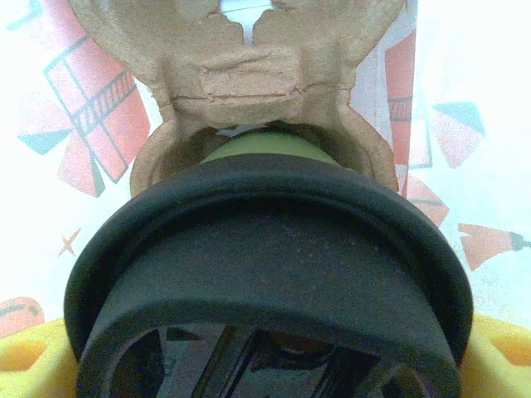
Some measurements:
Assess: does a 30 millimeters forward motion of the gripper take the fingertips past the brown pulp cup carrier located at (249, 79)?
Nope.
Should the brown pulp cup carrier located at (249, 79) go down or up in the frame in order to reach the takeout coffee located at (269, 145)?
Down.
